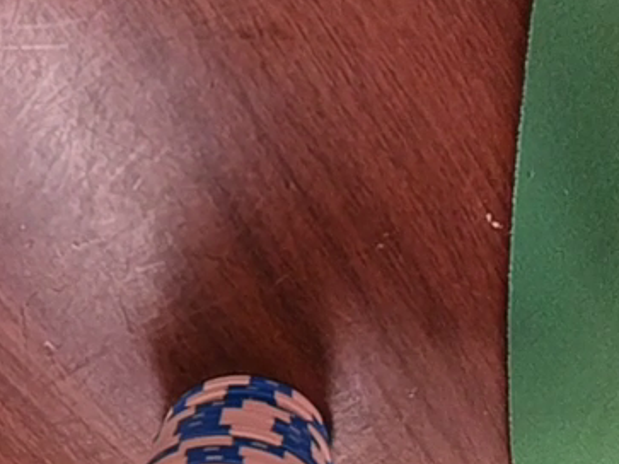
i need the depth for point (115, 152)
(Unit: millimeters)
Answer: 111 mm
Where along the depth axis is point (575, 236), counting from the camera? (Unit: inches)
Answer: 4.6 in
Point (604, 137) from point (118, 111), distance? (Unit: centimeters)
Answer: 10.1 cm
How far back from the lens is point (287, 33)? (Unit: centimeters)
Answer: 10.6 cm
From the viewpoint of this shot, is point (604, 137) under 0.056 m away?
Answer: No
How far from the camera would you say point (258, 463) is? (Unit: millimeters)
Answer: 97 mm
